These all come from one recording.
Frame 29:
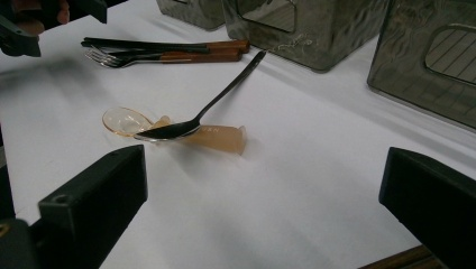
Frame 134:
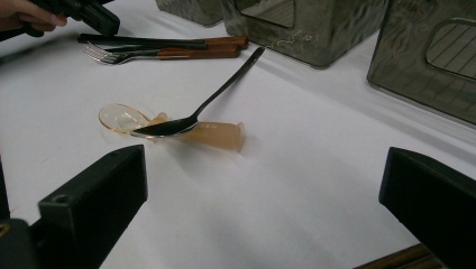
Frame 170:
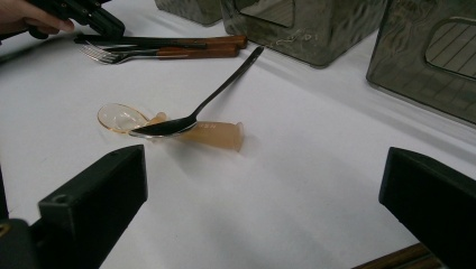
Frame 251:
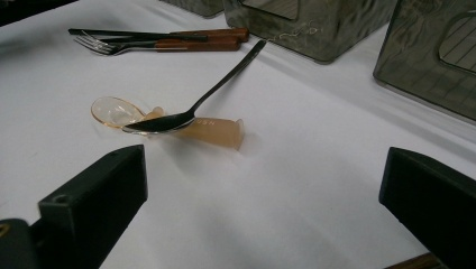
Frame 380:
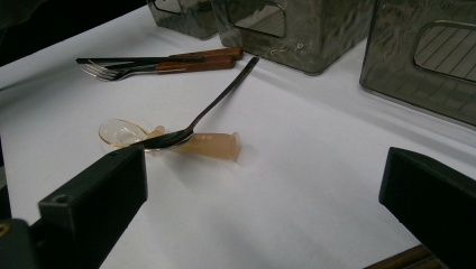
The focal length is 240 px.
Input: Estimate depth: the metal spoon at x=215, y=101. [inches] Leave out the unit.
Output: 8.9
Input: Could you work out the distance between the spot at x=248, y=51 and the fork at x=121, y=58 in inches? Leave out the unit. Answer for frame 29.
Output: 6.6
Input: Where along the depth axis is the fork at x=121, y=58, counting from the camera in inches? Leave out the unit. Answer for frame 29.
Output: 12.4
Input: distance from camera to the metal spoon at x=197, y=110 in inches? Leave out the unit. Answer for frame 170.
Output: 7.9
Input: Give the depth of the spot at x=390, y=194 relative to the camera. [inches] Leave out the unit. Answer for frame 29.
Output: 3.2
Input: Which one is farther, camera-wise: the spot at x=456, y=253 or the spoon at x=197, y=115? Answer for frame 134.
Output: spoon at x=197, y=115
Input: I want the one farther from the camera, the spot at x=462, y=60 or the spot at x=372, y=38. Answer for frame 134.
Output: spot at x=372, y=38
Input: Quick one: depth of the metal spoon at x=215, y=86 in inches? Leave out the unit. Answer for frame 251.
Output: 8.3
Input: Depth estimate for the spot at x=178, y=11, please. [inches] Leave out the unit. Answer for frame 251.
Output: 13.9
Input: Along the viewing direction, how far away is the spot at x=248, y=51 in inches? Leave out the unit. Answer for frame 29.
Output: 11.0
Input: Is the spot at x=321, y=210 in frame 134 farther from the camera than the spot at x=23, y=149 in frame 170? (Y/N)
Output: N
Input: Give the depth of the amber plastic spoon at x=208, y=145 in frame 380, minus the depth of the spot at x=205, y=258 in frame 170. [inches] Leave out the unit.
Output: 1.9
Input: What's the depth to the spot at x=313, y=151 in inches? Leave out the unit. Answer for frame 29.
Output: 6.8
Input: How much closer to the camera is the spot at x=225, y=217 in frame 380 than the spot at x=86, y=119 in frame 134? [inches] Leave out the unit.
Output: 3.3
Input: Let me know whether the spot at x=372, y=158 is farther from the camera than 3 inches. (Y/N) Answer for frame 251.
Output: Y
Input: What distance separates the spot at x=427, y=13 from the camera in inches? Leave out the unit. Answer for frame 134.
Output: 5.7
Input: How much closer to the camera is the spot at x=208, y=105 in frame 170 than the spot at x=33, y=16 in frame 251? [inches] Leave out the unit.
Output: 9.0
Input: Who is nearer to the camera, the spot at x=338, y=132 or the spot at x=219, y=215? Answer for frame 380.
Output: spot at x=219, y=215
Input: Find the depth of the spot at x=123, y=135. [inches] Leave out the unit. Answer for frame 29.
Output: 8.4
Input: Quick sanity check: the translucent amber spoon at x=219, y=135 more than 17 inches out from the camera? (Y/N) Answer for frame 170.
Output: N
